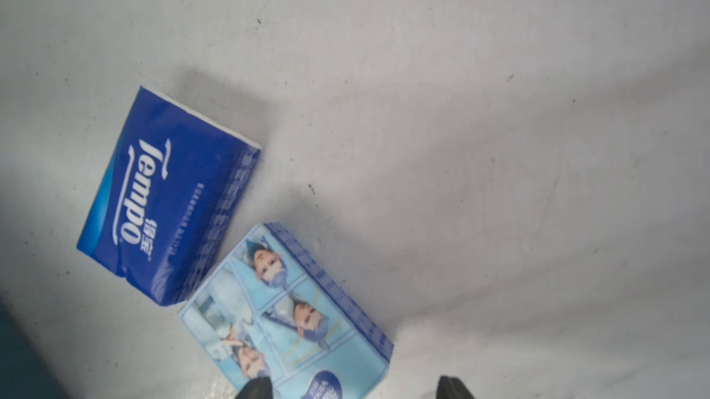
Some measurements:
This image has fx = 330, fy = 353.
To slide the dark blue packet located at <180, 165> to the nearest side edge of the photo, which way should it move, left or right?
left

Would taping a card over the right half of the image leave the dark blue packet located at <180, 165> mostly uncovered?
yes

